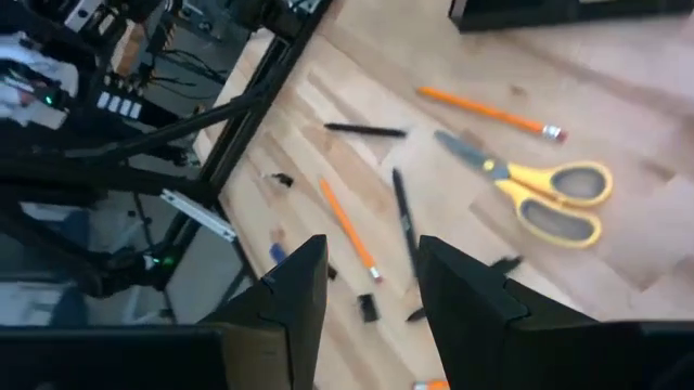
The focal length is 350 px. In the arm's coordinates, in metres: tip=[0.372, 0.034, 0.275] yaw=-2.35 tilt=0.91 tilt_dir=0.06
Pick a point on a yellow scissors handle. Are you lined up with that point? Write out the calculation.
Yellow scissors handle: pixel (569, 228)
Spot straight below the gripper: (577, 259)
Offset right in the picture ≈ -0.003 m
Offset up in the picture ≈ 0.028 m
Picture right, in the arm's axes = (cos(yaw), sin(yaw)) = (cos(-2.35), sin(-2.35)) = (-0.703, -0.711)
Picture up, in the arm's axes = (-sin(yaw), cos(yaw)) = (0.711, -0.703)
Move = offset right × picture right + offset up × picture up = -0.003 × (-0.703, -0.711) + 0.028 × (0.711, -0.703) = (0.022, -0.018) m
Target = tip + move = (0.372, 0.034) + (0.022, -0.018) = (0.394, 0.016) m
Length of the move = √(0.022² + (-0.018)²) = 0.028 m
Lined up (within 0.02 m)? 0.028 ≥ 0.02, so no
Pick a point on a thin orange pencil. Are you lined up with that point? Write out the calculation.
Thin orange pencil: pixel (367, 259)
Spot straight below the gripper: (577, 259)
Offset right in the picture ≈ -0.229 m
Offset up in the picture ≈ 0.001 m
Picture right, in the arm's axes = (cos(yaw), sin(yaw)) = (cos(-2.35), sin(-2.35)) = (-0.703, -0.711)
Picture up, in the arm's axes = (-sin(yaw), cos(yaw)) = (0.711, -0.703)
Move = offset right × picture right + offset up × picture up = -0.229 × (-0.703, -0.711) + 0.001 × (0.711, -0.703) = (0.162, 0.162) m
Target = tip + move = (0.372, 0.034) + (0.162, 0.162) = (0.534, 0.196) m
Length of the move = √(0.162² + 0.162²) = 0.229 m
Lined up (within 0.02 m)? 0.229 ≥ 0.02, so no
